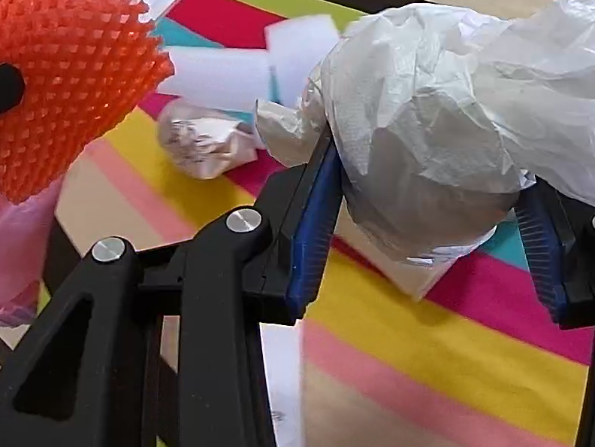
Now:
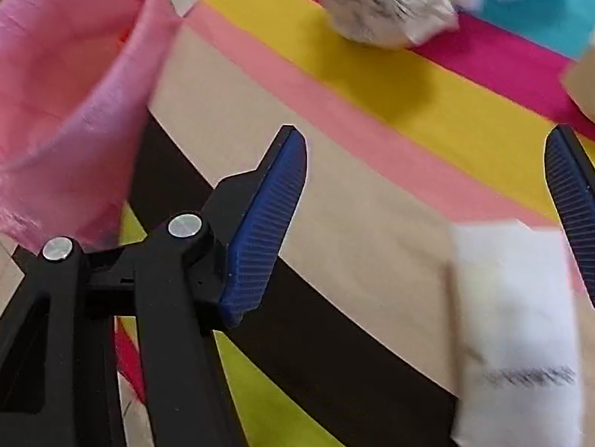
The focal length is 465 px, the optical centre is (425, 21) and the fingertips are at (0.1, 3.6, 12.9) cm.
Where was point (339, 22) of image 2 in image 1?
[172, 157]
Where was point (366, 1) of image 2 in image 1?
[181, 147]
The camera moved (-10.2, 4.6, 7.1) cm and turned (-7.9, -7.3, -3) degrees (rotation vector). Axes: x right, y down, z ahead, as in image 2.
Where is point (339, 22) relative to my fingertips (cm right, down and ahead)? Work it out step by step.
In image 1: (172, 157)
Lens distortion: too large to triangulate
Estimated depth ≈ 25.1 cm
Right of the camera = (x − centre x) × depth / focal length = (339 − 425) × 25.1 / 465 = -4.6 cm
Down from the camera = (y − centre y) × depth / focal length = (22 − 21) × 25.1 / 465 = 0.1 cm
Offset = (right, down, depth) − fingertips = (-4.6, 0.1, 25.1) − (0.1, 3.6, 12.9) = (-4.7, -3.5, 12.2) cm
Would the fingertips close on that exact spot? no
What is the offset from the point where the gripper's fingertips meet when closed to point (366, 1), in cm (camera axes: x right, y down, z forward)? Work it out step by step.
In image 1: (181, 147)
Lens distortion: too large to triangulate
Estimated depth ≈ 22.8 cm
Right of the camera = (x − centre x) × depth / focal length = (366 − 425) × 22.8 / 465 = -2.9 cm
Down from the camera = (y − centre y) × depth / focal length = (1 − 21) × 22.8 / 465 = -1.0 cm
Offset = (right, down, depth) − fingertips = (-2.9, -1.0, 22.8) − (0.1, 3.6, 12.9) = (-3.0, -4.6, 9.9) cm
Would the fingertips close on that exact spot? no
